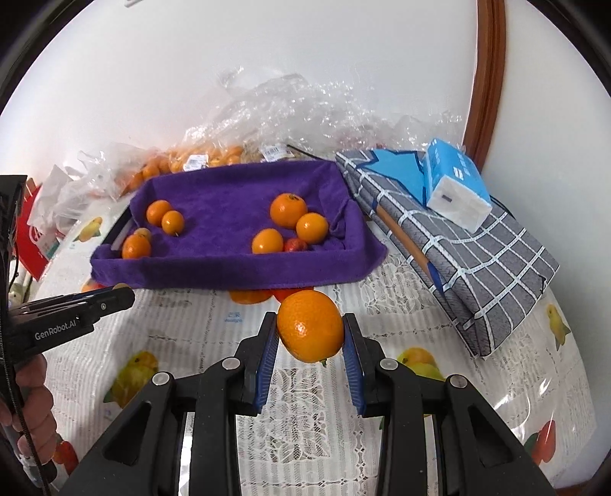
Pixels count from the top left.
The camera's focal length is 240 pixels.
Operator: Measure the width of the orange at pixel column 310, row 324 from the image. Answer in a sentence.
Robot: Side to side, the width of the orange at pixel column 310, row 324 is about 1.2 inches.
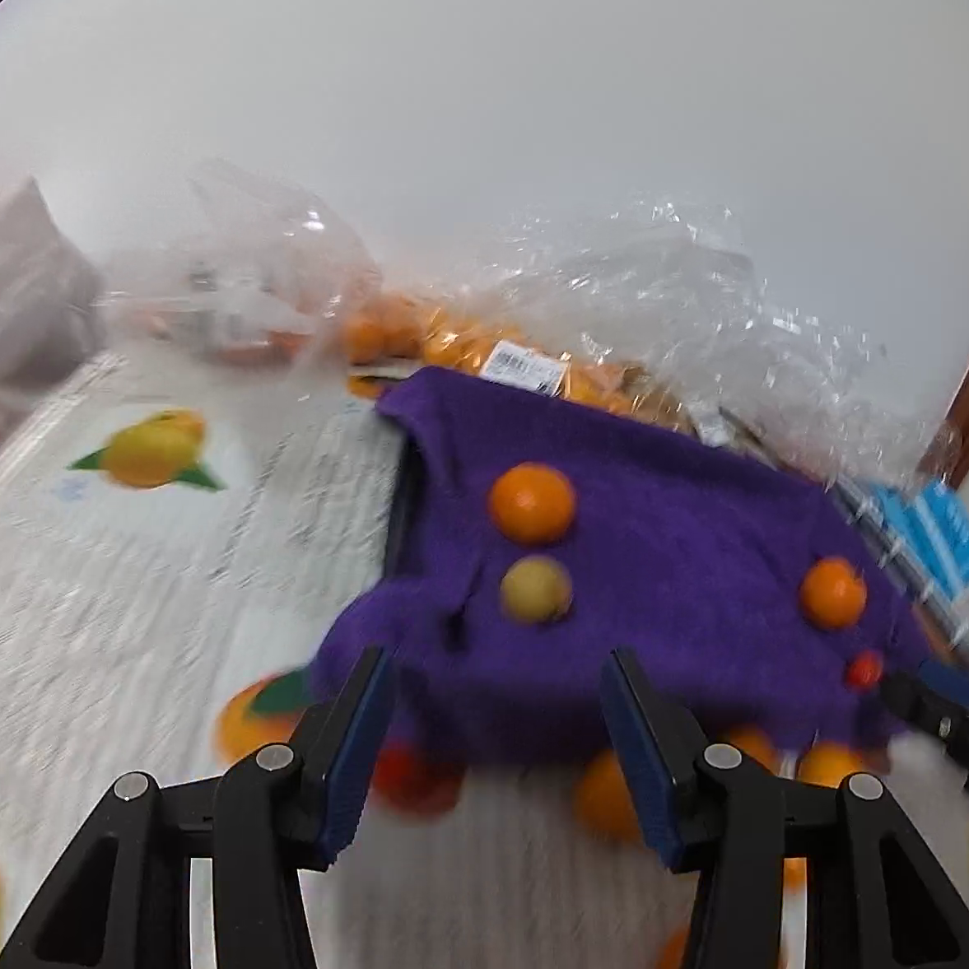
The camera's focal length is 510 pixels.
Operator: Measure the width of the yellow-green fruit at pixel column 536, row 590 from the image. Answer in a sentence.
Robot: Side to side, the width of the yellow-green fruit at pixel column 536, row 590 is about 1.1 inches.
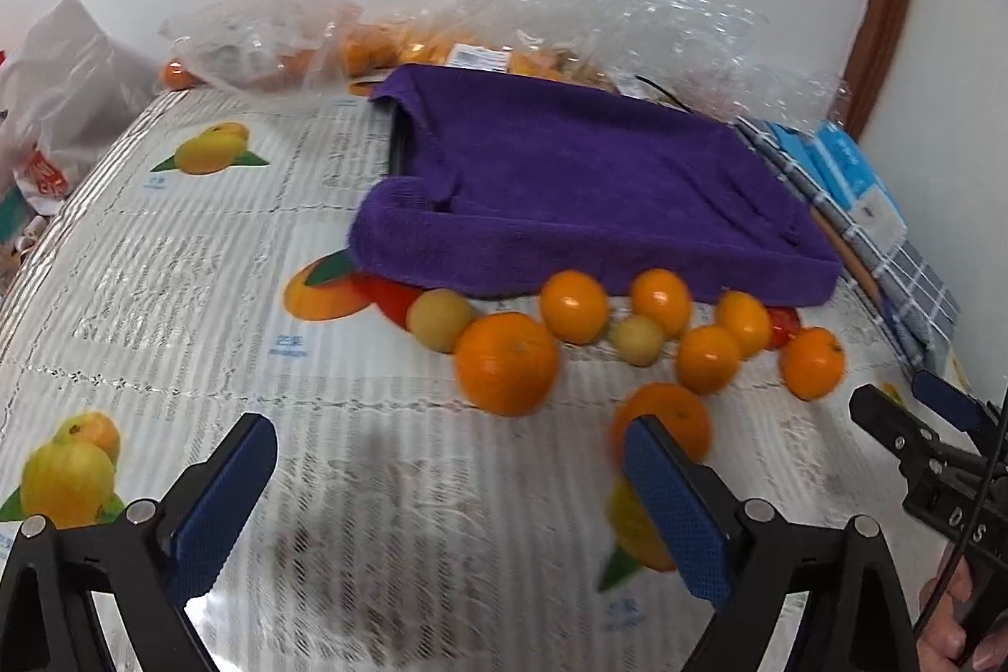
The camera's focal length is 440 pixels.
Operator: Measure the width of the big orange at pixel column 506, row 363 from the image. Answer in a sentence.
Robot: Side to side, the width of the big orange at pixel column 506, row 363 is about 1.6 inches.
